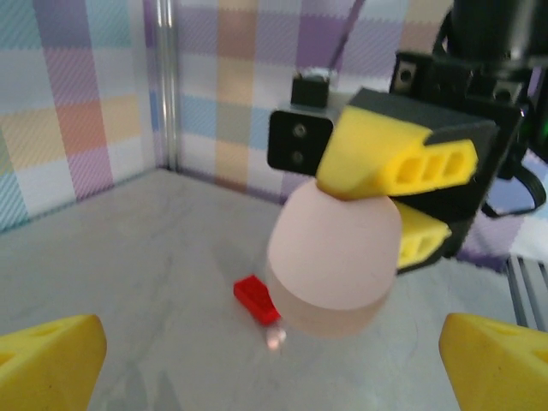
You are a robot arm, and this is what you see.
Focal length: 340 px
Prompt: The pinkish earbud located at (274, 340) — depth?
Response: 36.2 centimetres

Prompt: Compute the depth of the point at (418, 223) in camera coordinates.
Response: 14.8 centimetres

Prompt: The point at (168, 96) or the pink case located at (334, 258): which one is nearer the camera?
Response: the pink case located at (334, 258)

